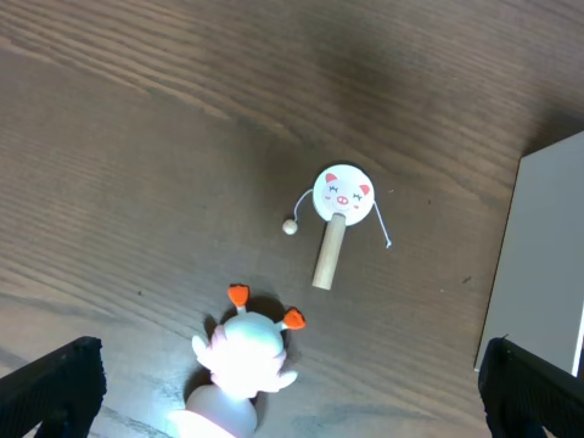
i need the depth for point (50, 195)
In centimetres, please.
31.6 cm

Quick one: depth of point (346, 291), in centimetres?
32.3 cm

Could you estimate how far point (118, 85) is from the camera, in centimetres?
33.2 cm

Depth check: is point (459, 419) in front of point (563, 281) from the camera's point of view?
No

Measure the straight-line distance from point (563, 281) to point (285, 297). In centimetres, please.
19.2 cm

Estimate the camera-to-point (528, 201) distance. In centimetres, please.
31.9 cm

